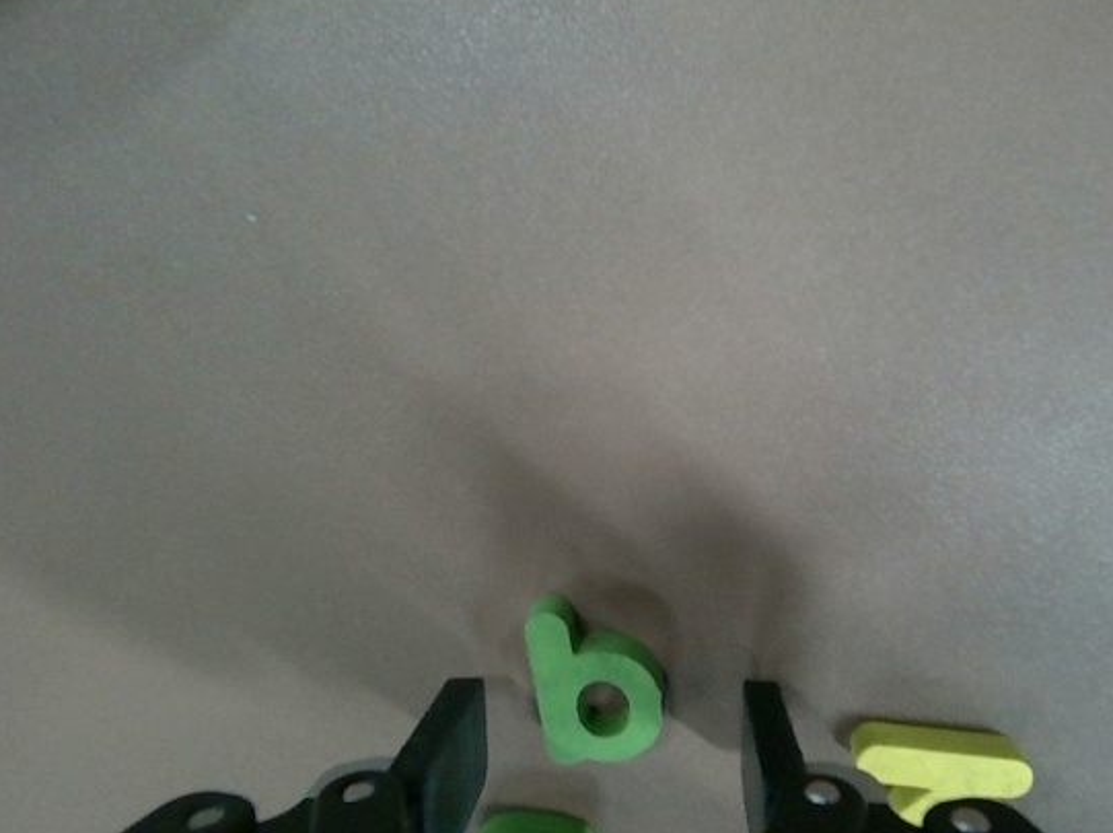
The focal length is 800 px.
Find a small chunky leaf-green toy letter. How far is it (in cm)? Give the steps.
Location: (609, 657)
Edges: (534, 687), (658, 665)
Size in pixels = √((658 − 534)² + (687 − 665)²) = 126 px
Actual size ≈ 2.4 cm
Distance from the camera = focal length × actual size / size in pixels = 800 × 2.4 / 126 = 15.2 cm
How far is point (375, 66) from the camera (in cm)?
13.4
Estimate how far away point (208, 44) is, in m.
0.14
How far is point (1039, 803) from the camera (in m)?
0.16
